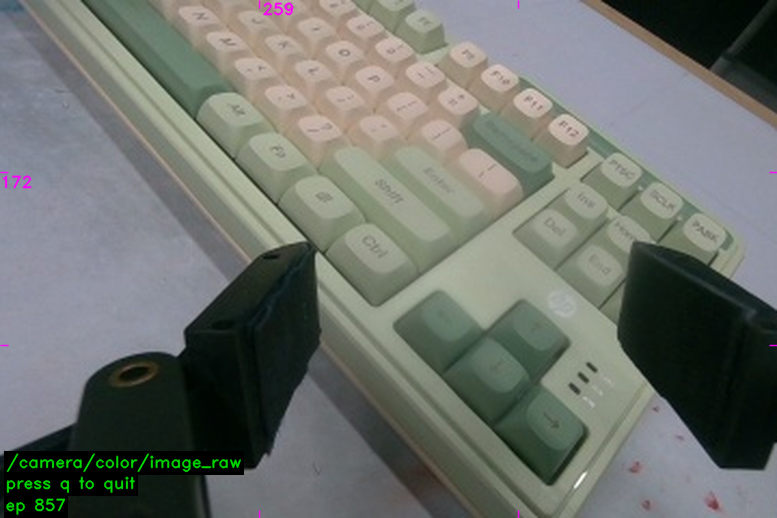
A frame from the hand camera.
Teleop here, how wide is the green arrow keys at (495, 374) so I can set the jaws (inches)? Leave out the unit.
0.7
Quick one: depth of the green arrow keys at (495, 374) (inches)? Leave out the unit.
4.8
